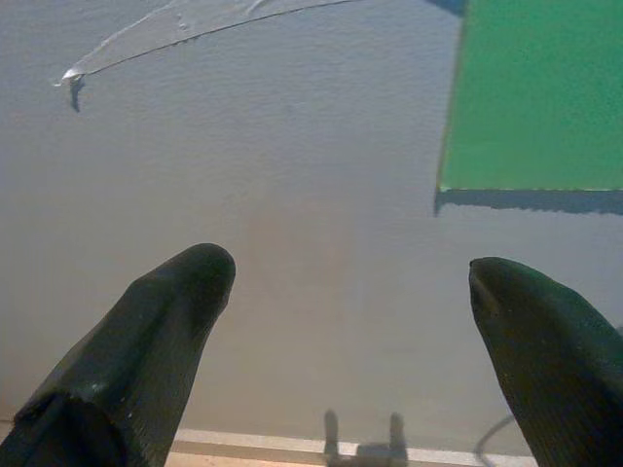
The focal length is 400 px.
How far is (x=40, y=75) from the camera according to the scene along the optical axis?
18.9cm

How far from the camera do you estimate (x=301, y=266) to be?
0.931ft

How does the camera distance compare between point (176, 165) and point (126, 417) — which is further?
point (176, 165)

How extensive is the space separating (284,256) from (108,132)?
13.2 cm

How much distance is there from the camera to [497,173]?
19.8 cm

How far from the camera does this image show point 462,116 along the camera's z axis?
17.7 centimetres

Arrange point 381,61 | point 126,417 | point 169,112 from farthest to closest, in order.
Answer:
1. point 169,112
2. point 381,61
3. point 126,417

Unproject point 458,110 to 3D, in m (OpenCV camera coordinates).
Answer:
(0.064, -0.055, 0.175)

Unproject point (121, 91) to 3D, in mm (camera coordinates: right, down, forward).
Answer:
(-94, -69, 192)

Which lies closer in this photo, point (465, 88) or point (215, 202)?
point (465, 88)

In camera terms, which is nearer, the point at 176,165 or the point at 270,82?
the point at 270,82

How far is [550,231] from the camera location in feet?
0.735

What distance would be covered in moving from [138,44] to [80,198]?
129mm

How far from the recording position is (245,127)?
201mm

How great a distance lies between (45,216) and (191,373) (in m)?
0.259

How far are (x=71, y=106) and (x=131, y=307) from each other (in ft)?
0.590

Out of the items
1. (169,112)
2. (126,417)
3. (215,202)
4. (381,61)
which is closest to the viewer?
(126,417)

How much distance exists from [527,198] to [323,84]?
0.400 feet

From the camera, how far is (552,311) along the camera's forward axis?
0.234 ft

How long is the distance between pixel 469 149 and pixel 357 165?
55 mm

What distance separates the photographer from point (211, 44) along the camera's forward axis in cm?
17.1

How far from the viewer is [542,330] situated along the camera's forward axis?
71mm

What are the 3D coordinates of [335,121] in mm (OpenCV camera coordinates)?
(10, -54, 191)
